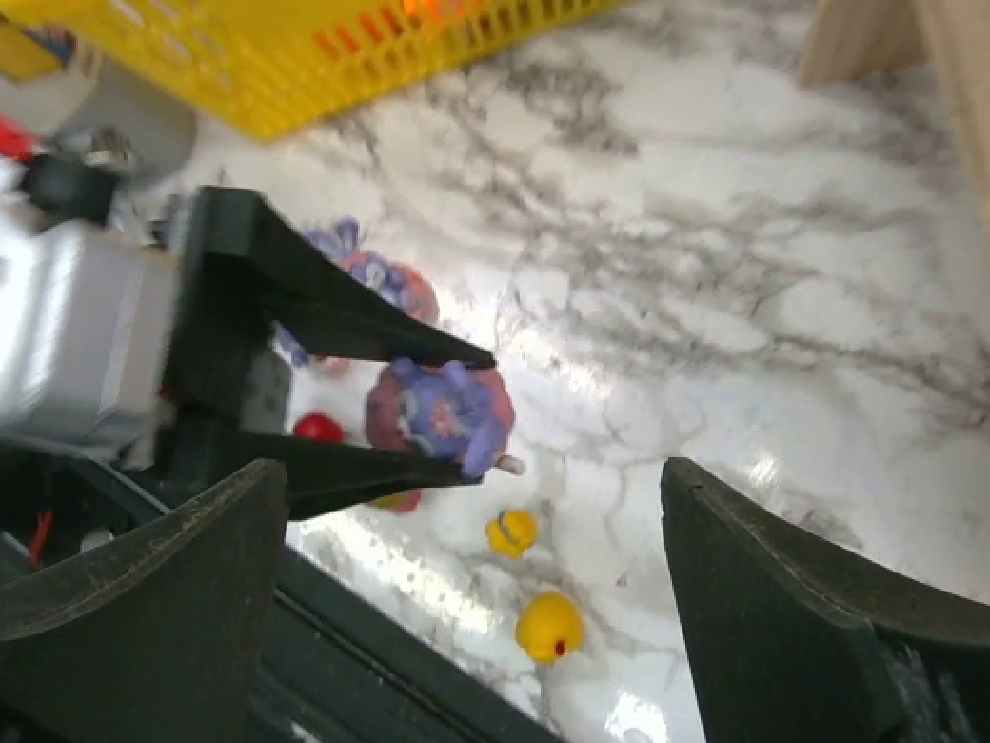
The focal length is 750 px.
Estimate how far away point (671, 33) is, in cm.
56.0
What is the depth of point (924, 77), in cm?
51.8
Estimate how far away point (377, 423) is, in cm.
29.1
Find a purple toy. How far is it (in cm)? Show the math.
Location: (448, 412)
Edges: (443, 458), (449, 363)
Size in the image = √((449 − 443)² + (458 − 363)²) = 95 px
Actual size ≈ 3.5 cm
Depth = focal length × actual size / size in the image = 750 × 3.5 / 95 = 27.6 cm
